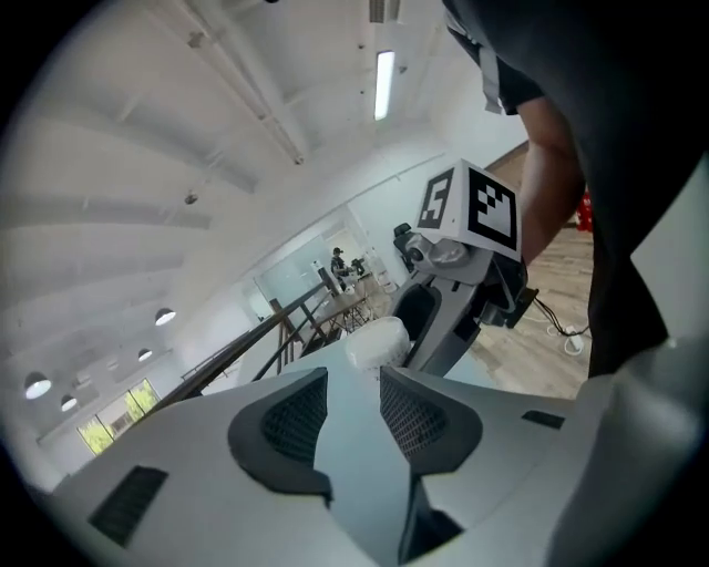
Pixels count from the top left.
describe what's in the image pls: A fisheye view past a gripper's two open dark fingers shows a second gripper device with black and white markers holding a white rounded object, with a person close by on the right and a bright room with a white ceiling behind.
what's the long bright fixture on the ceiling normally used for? It's used to light the room.
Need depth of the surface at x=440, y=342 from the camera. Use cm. Approximately 10 cm.
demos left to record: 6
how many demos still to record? 6 demos
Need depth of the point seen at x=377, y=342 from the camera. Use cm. Approximately 13 cm.
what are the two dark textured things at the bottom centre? They're the gripper's fingers, with ridged inner pads.
